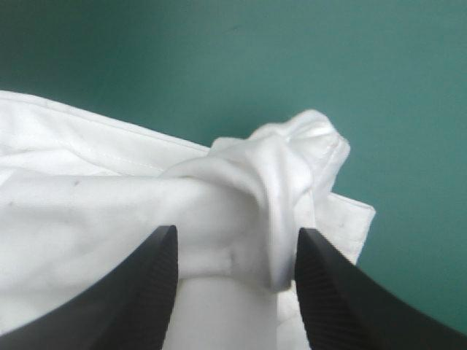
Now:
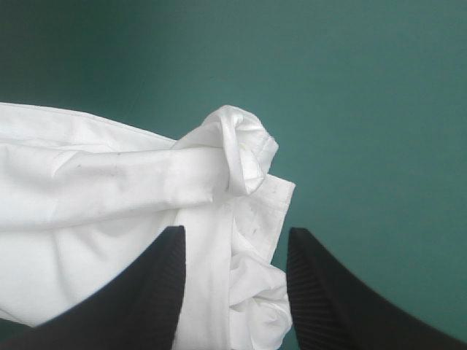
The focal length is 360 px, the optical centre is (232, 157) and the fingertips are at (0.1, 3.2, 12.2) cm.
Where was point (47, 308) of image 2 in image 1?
out of view
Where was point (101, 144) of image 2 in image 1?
[60, 147]
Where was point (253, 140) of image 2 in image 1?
[315, 151]
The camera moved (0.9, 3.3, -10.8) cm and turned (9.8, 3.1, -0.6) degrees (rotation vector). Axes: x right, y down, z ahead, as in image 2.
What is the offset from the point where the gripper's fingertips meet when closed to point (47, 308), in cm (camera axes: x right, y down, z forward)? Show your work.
In image 1: out of view, so can't triangulate
Estimated depth ≈ 24.6 cm
Right of the camera ≈ -12.5 cm
Down from the camera ≈ 10.2 cm
Offset = (right, down, depth) - fingertips = (-12.5, 10.2, 24.6) - (0.1, 3.2, 12.2) = (-12.6, 7.0, 12.4) cm
Would the fingertips close on that exact spot? no
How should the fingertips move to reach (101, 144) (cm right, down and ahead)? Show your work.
In image 1: (60, 147)
Lens distortion: small
With the camera's turn undone = (60, 147) rotated by (-9.8, -3.1, 0.6) degrees = (33, 208)
Shift in x = 33 - 101 = -68 px
Pixels from centre = 33 - 232 = -199 px
Depth = (focal length * move right - pixels from centre * move ahead) / shift = (360 * 0.9 - (-199) * (-10.8)) / (-68) = (324 - 2149.2) / (-68) = -1825.2 / (-68) = 26.8 cm
Right of the camera = (x - centre x) * depth / focal length = (101 - 232) * 26.8 / 360 = -9.8 cm
Down from the camera = (y - centre y) * depth / focal length = (144 - 157) * 26.8 / 360 = -1.0 cm
Offset = (right, down, depth) - fingertips = (-9.8, -1.0, 26.8) - (0.1, 3.2, 12.2) = (-9.9, -4.2, 14.6) cm
Would the fingertips close on that exact spot? no
